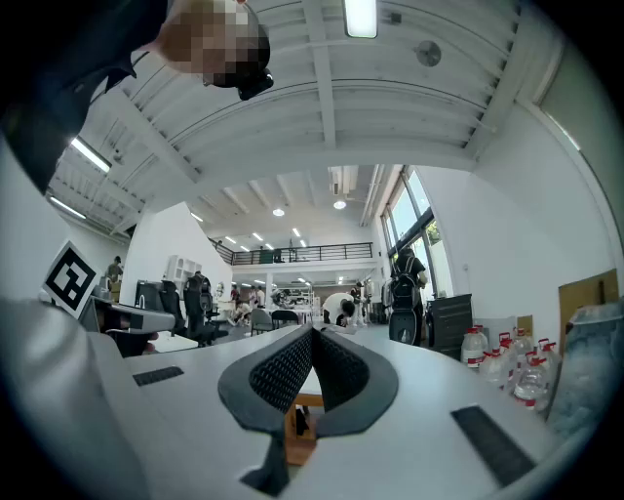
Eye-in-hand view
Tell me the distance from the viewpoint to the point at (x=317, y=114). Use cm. approximately 114.1 cm
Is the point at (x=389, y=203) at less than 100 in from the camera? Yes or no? no
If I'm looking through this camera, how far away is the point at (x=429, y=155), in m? approximately 1.232 m
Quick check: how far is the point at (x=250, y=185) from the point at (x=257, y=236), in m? approximately 2.508 m
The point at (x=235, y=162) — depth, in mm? approximately 1567 mm
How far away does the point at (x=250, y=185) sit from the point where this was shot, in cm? approximately 558.6 cm
